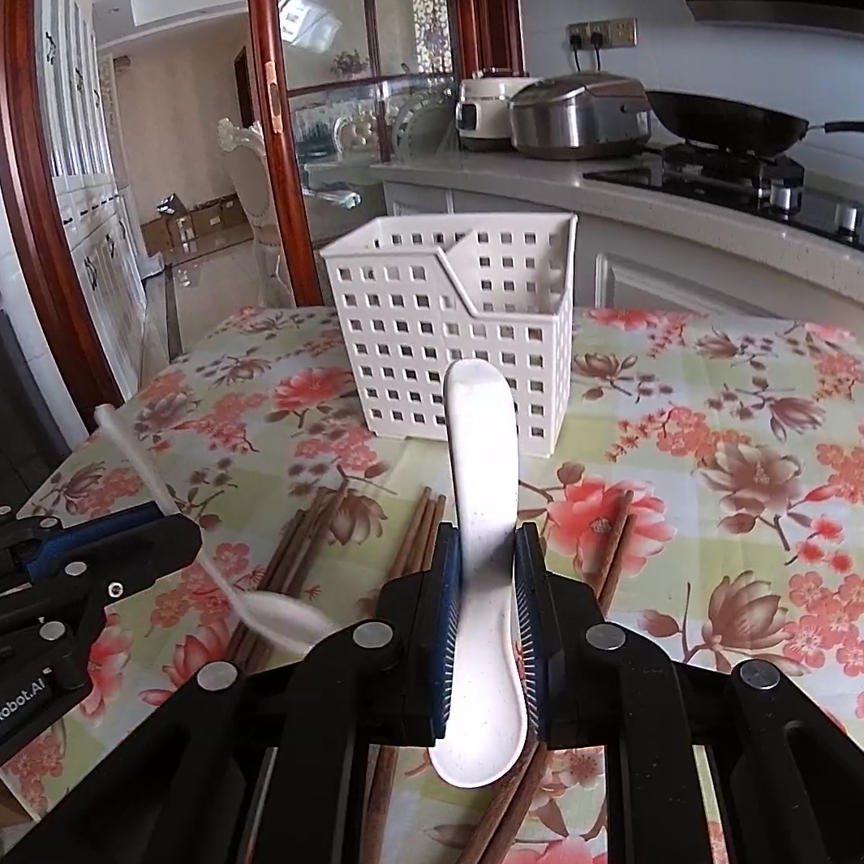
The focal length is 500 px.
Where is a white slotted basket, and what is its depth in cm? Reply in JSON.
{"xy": [430, 294], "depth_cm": 29.0}
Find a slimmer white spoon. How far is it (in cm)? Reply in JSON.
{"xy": [479, 748], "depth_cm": 10.7}
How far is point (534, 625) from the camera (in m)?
0.086
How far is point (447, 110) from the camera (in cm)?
152.0
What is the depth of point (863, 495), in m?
0.278
